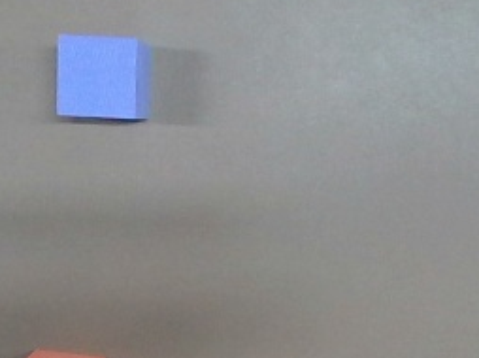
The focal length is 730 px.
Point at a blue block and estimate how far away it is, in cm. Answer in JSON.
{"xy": [102, 83], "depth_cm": 54.6}
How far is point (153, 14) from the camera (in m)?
0.595
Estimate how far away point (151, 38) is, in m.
0.599
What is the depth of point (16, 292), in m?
0.633
